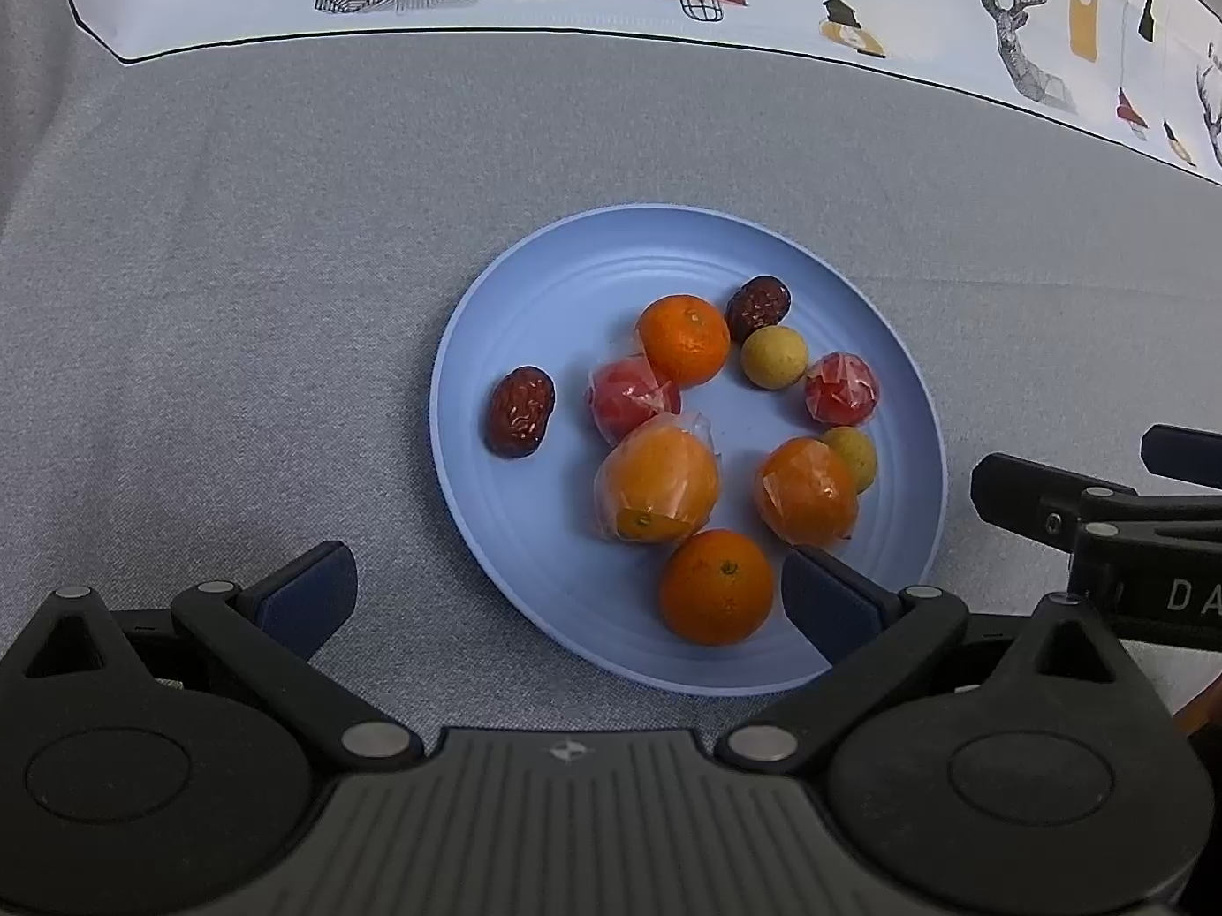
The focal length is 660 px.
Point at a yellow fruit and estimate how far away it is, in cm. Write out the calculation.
Position in the image: (771, 355)
Edge pixels: (764, 327), (785, 388)
Apparent size = √((785 - 764)² + (388 - 327)²) = 65 px
True size ≈ 2.6 cm
Depth = focal length · true size / apparent size = 660 · 2.6 / 65 = 26.4 cm
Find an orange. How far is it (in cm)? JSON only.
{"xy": [717, 582], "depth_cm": 19.4}
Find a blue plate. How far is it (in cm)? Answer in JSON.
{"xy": [560, 299], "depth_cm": 26.3}
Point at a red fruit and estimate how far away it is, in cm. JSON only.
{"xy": [840, 387], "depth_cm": 24.2}
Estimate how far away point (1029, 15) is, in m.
0.492
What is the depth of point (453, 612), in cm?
20.3
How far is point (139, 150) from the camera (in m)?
0.283
